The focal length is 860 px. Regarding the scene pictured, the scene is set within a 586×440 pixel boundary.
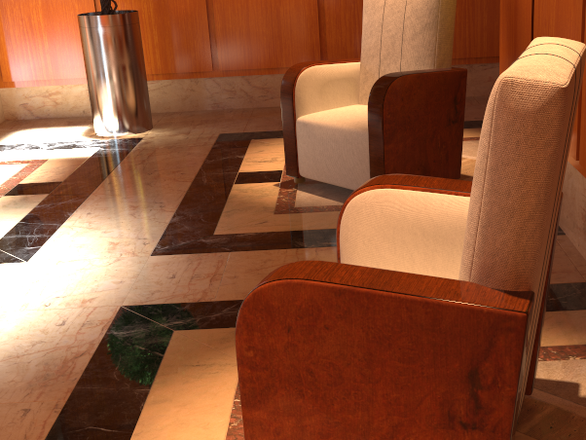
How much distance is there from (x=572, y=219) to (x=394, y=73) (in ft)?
3.47

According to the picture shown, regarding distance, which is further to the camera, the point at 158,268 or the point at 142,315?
the point at 158,268

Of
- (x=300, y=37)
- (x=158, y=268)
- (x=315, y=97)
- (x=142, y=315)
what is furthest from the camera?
(x=300, y=37)

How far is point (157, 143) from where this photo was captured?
557cm

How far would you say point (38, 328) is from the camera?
295cm

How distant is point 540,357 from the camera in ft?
8.12

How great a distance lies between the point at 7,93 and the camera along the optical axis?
661 centimetres

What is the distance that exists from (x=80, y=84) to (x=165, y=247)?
3.28 m

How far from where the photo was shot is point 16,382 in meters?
2.59

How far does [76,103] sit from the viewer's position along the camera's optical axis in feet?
21.7

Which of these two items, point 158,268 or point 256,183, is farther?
point 256,183

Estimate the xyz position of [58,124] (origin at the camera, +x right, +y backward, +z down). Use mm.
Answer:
(-1694, -6399, -694)

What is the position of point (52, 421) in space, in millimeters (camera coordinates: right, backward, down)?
(-646, -2349, 543)

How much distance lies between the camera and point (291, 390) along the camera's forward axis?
1.69m

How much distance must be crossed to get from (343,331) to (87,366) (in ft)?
4.24

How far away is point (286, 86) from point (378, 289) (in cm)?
284

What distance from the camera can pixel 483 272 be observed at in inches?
61.3

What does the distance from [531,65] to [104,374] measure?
1.64 metres

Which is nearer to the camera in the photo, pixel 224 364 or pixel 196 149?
pixel 224 364

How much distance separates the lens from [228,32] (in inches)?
250

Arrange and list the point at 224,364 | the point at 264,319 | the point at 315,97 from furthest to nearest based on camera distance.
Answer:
the point at 315,97
the point at 224,364
the point at 264,319

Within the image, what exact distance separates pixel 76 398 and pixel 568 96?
1.64 meters

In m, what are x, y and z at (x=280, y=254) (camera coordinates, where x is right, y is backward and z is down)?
(-0.05, -3.46, 0.14)
